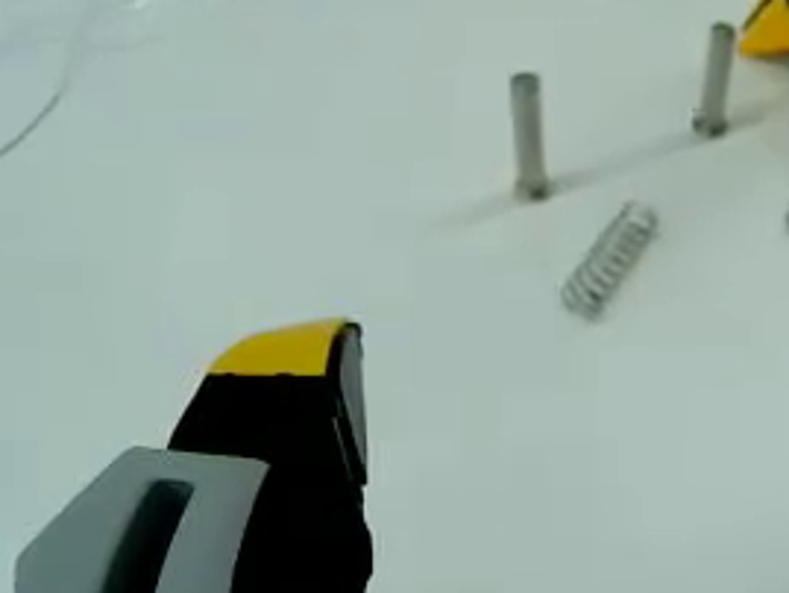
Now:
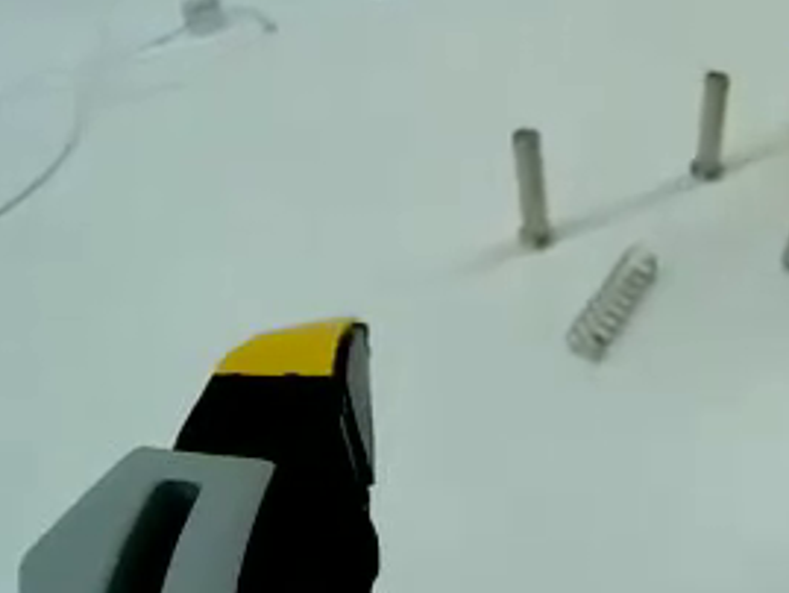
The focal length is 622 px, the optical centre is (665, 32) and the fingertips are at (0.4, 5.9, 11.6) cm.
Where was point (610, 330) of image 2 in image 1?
[606, 287]
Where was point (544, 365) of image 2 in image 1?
[537, 322]
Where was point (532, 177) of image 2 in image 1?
[529, 127]
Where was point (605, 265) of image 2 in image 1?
[602, 220]
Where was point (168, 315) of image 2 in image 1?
[156, 270]
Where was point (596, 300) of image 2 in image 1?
[593, 256]
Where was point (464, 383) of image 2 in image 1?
[455, 340]
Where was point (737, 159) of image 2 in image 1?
[741, 116]
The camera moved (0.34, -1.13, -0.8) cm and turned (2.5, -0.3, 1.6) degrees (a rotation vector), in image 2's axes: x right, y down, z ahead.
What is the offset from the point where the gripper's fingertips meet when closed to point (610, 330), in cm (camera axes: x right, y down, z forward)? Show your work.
Same point in image 1: (606, 287)
Lens distortion: too large to triangulate
Estimated depth ~ 22.2 cm
Right of the camera ~ -2.2 cm
Down from the camera ~ 11.6 cm
Offset = (right, down, depth) - fingertips = (-2.2, 11.6, 22.2) - (0.4, 5.9, 11.6) = (-2.6, 5.7, 10.6) cm
Would the fingertips close on that exact spot? no
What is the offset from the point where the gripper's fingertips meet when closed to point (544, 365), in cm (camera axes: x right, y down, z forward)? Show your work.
Same point in image 1: (537, 322)
Lens distortion: too large to triangulate
Estimated depth ~ 20.8 cm
Right of the camera ~ -4.6 cm
Down from the camera ~ 12.6 cm
Offset = (right, down, depth) - fingertips = (-4.6, 12.6, 20.8) - (0.4, 5.9, 11.6) = (-5.0, 6.7, 9.2) cm
Would the fingertips close on that exact spot? no
